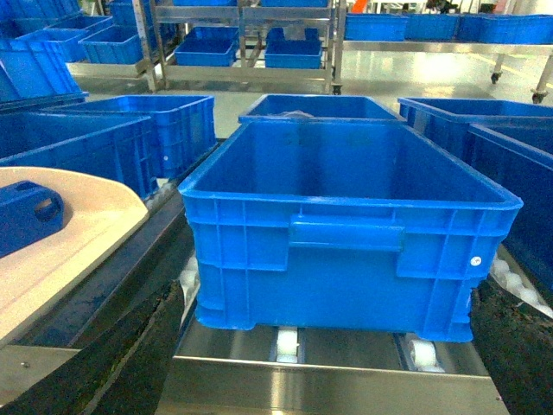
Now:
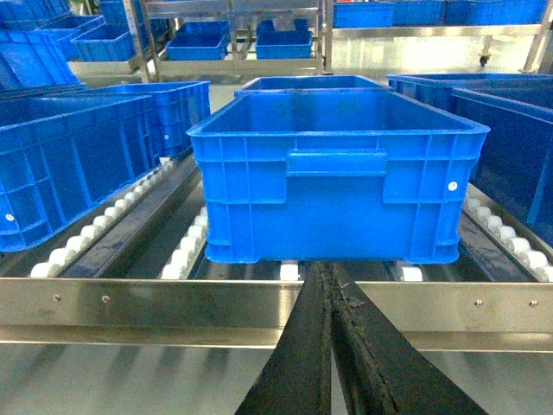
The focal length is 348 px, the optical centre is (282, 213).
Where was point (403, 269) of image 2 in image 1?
[414, 343]
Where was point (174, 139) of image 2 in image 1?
[174, 160]
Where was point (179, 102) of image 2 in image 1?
[180, 122]
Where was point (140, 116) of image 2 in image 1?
[137, 139]
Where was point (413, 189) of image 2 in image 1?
[431, 263]
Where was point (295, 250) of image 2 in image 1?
[295, 317]
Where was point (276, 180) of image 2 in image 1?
[278, 246]
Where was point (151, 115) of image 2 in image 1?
[150, 137]
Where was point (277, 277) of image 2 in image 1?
[273, 348]
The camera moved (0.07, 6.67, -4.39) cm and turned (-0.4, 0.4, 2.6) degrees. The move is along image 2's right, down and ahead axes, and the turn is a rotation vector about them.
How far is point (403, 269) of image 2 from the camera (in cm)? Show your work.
In image 1: (414, 343)
Lens distortion: small
Corrected for the turn = (414, 343) rotated by (0.4, -0.4, -2.6) degrees = (417, 334)
Disparity in y = 334 - 269 = 65 px
Pixels from centre = 334 - 213 = 121 px
Depth = (focal length * move down - pixels from centre * move ahead) / disparity = (348 * 6.67 - 121 * (-4.39)) / 65 = (2321.16 - (-531.19)) / 65 = 2852.35 / 65 = 43.9 cm
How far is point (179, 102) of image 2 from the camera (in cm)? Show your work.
In image 1: (180, 122)
Lens distortion: small
Corrected for the turn = (180, 122) rotated by (0.4, -0.4, -2.6) degrees = (173, 124)
Disparity in y = 124 - 102 = 22 px
Pixels from centre = 124 - 213 = -89 px
Depth = (focal length * move down - pixels from centre * move ahead) / disparity = (348 * 6.67 - (-89) * (-4.39)) / 22 = (2321.16 - 390.71) / 22 = 1930.45 / 22 = 87.7 cm
